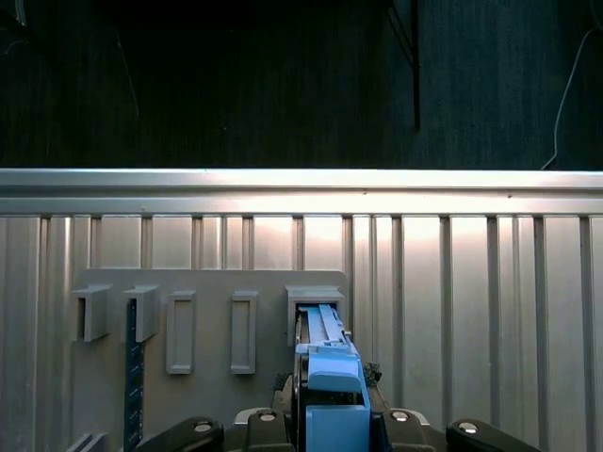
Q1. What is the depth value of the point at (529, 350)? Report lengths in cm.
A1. It's roughly 30.2 cm from the lens.

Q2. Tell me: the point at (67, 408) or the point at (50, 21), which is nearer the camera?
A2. the point at (67, 408)

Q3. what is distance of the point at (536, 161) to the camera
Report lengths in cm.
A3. 113.1 cm, roughly.

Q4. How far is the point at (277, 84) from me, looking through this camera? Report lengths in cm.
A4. Close to 110.4 cm.

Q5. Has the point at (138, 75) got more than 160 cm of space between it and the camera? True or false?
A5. False.

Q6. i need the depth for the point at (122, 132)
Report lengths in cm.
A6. Depth: 109.2 cm.

